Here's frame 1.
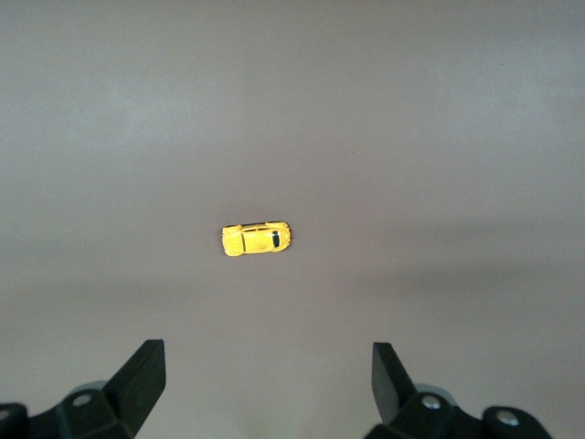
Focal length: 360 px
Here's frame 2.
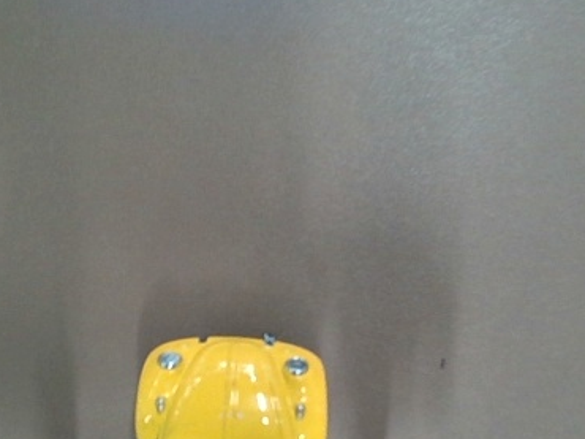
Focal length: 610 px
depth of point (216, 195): 15.6 centimeters
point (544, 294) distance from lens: 15.8 centimeters
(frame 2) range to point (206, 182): 15.6 centimeters
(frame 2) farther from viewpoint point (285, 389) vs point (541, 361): point (541, 361)
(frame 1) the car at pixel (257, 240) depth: 53.1 centimeters
